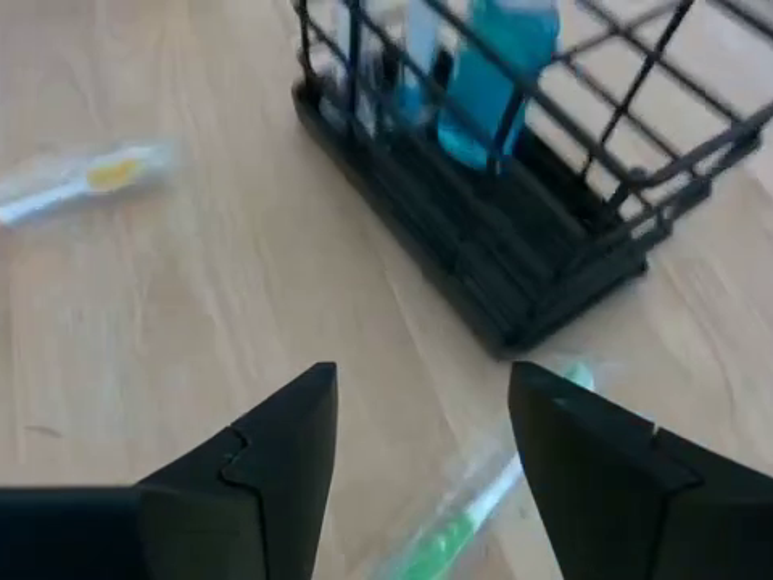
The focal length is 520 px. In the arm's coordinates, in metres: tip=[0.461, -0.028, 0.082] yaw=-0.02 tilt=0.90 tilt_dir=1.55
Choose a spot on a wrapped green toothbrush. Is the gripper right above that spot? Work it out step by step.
Wrapped green toothbrush: pixel (464, 514)
Going straight down, the gripper lands at: (401, 465)
Gap right in the picture ≈ 0.020 m
Gap up in the picture ≈ -0.015 m
Picture right, in the arm's axes = (cos(yaw), sin(yaw)) = (cos(-0.02), sin(-0.02)) = (1.000, -0.020)
Picture up, in the arm's axes = (-sin(yaw), cos(yaw)) = (0.020, 1.000)
Move = gap right · picture right + gap up · picture up = 0.020 · (1.000, -0.020) + (-0.015) · (0.020, 1.000) = (0.020, -0.015) m
Goal = tip + move = (0.461, -0.028) + (0.020, -0.015) = (0.481, -0.043) m
Length of the move = √(0.020² + (-0.015)²) = 0.025 m
Lined up (within 0.02 m)? 0.025 ≥ 0.02, so no
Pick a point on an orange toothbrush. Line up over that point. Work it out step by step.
Orange toothbrush: pixel (0, 218)
Going straight down, the gripper lands at: (401, 465)
Gap right in the picture ≈ -0.162 m
Gap up in the picture ≈ 0.093 m
Picture right, in the arm's axes = (cos(yaw), sin(yaw)) = (cos(-0.02), sin(-0.02)) = (1.000, -0.020)
Picture up, in the arm's axes = (-sin(yaw), cos(yaw)) = (0.020, 1.000)
Move = gap right · picture right + gap up · picture up = -0.162 · (1.000, -0.020) + 0.093 · (0.020, 1.000) = (-0.160, 0.096) m
Goal = tip + move = (0.461, -0.028) + (-0.160, 0.096) = (0.301, 0.068) m
Length of the move = √((-0.160)² + 0.096²) = 0.187 m
Lined up to begin with (within 0.02 m)? 0.187 ≥ 0.02, so no
